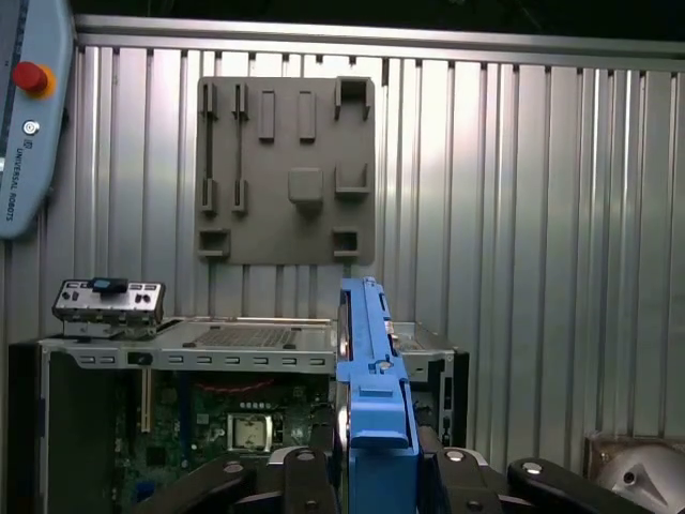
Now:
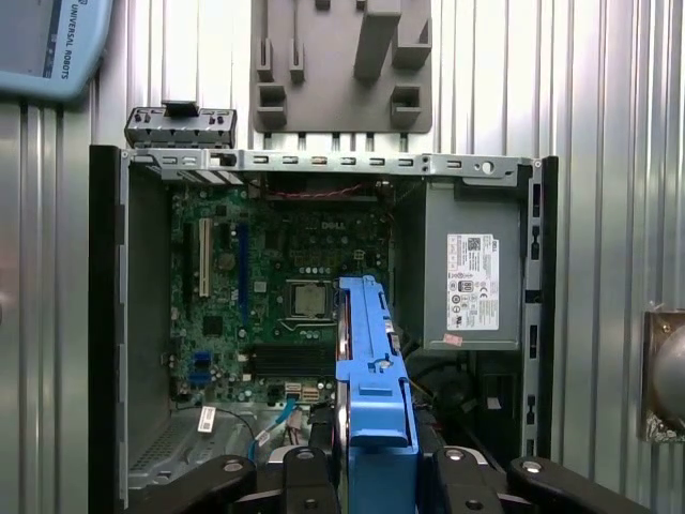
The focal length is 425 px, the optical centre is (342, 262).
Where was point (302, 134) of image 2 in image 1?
[246, 266]
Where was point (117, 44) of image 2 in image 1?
[65, 177]
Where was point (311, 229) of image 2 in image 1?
hidden
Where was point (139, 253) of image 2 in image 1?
[67, 426]
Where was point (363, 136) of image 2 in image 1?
[306, 268]
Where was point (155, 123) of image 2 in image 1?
[83, 301]
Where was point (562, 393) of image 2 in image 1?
out of view
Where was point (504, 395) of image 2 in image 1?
out of view
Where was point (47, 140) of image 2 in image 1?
out of view
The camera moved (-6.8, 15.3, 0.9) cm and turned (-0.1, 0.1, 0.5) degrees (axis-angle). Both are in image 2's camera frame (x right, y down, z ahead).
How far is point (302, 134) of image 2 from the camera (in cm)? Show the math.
Match in image 1: (246, 266)
Lens distortion: small
Without the rotation = (246, 266) rotated by (0.1, -0.1, -0.5) degrees = (245, 266)
Shift in y = 266 - 134 = 132 px
Pixels from centre = 266 - 262 = 4 px
Depth = (focal length × move down - pixels from centre × move ahead) / shift = (425 × 15.3 - 4 × 0.9) / 132 = (6502.5 - 3.6) / 132 = 6498.9 / 132 = 49.2 cm
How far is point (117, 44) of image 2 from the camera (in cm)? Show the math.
Match in image 1: (65, 177)
Lens distortion: small
Without the rotation = (65, 177) rotated by (0.1, -0.1, -0.5) degrees = (63, 179)
Shift in y = 179 - 44 = 135 px
Pixels from centre = 179 - 262 = -83 px
Depth = (focal length × move down - pixels from centre × move ahead) / shift = (425 × 15.3 - (-83) × 0.9) / 135 = (6502.5 - (-74.7)) / 135 = 6577.2 / 135 = 48.7 cm
